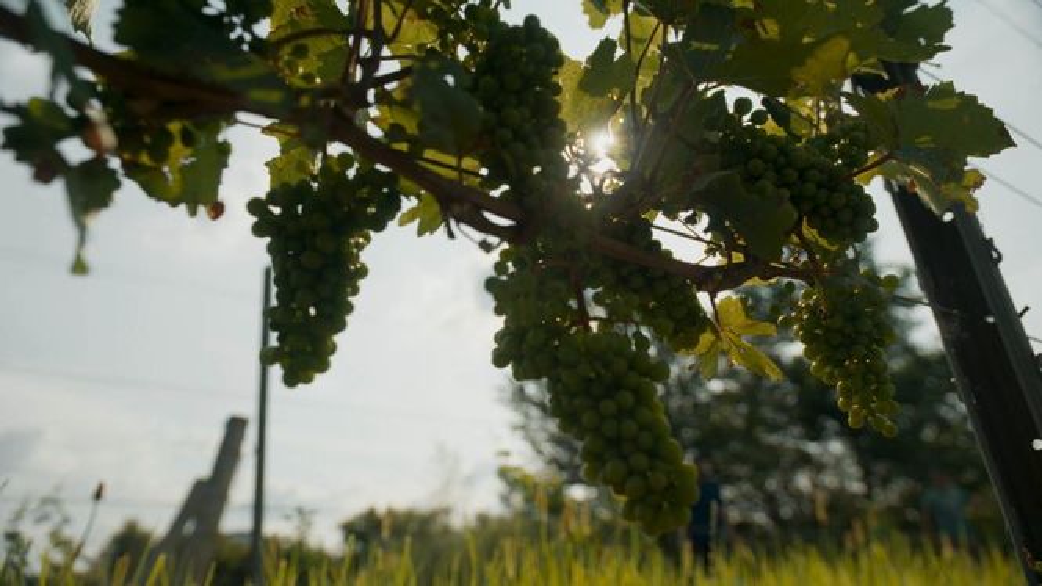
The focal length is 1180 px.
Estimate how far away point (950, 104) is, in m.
0.879
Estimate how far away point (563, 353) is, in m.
0.683
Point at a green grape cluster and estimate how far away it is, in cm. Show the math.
Pixel: (596, 389)
Endpoints: (505, 251), (683, 524)
Apparent span = √((683 - 505)² + (524 - 251)²) = 326 px
Actual span ≈ 18.7 cm
Distance from the camera = focal length · actual span / apparent span = 1180 · 18.7 / 326 = 67.7 cm
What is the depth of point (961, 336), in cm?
113.8
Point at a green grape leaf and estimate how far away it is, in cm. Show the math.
Pixel: (934, 140)
Endpoints: (846, 96), (981, 177)
Apparent span = √((981 - 846)² + (177 - 96)²) = 157 px
Actual span ≈ 11.8 cm
Distance from the camera = focal length · actual span / apparent span = 1180 · 11.8 / 157 = 88.7 cm
